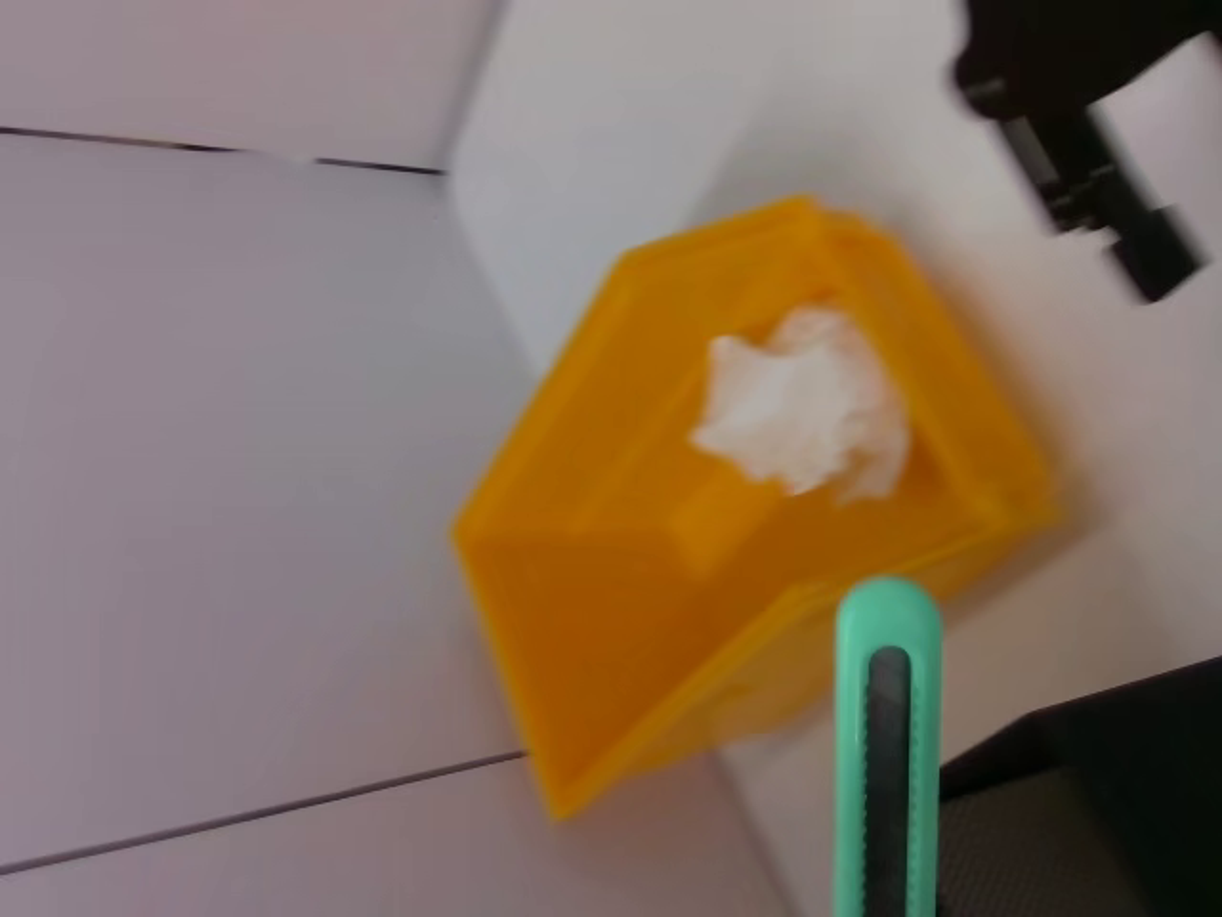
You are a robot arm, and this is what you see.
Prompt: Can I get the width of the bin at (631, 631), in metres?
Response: 0.152

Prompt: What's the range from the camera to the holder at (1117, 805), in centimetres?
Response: 27.9

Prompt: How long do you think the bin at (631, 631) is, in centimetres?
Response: 23.5

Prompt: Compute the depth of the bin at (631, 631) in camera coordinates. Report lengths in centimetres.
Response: 52.8

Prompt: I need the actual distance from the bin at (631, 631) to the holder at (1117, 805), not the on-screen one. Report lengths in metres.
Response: 0.272

